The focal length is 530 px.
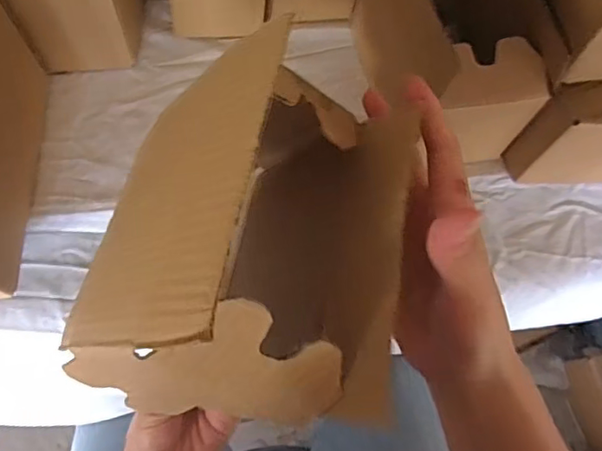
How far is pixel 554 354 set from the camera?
3.649 ft

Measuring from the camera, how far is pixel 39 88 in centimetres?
47.9

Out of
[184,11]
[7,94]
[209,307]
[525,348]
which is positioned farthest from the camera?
[525,348]

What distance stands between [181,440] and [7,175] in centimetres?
25.3

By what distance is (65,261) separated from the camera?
0.464 metres

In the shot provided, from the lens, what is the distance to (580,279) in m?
0.529

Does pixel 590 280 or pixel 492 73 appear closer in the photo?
pixel 492 73

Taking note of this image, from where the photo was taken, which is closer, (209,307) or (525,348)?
(209,307)

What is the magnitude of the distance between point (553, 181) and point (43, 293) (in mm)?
493

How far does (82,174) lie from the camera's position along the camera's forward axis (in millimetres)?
482

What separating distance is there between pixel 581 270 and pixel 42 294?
0.488m

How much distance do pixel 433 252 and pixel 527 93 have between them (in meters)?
0.257

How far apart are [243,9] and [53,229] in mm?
283

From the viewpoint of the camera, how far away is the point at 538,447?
0.298m

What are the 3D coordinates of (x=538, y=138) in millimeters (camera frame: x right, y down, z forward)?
(202, -79, 480)

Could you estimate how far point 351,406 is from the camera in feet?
1.831

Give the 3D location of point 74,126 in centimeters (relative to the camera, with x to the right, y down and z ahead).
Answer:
(-22.8, -9.9, 49.6)

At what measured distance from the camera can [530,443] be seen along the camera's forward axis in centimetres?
29.9

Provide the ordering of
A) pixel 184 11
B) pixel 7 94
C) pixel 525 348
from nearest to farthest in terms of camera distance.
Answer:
pixel 7 94 → pixel 184 11 → pixel 525 348

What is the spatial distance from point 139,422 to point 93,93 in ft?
1.042

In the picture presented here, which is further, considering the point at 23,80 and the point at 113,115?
the point at 113,115

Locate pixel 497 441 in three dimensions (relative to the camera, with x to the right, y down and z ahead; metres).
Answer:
(0.100, 0.111, 0.306)

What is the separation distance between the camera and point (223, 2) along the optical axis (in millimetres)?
498
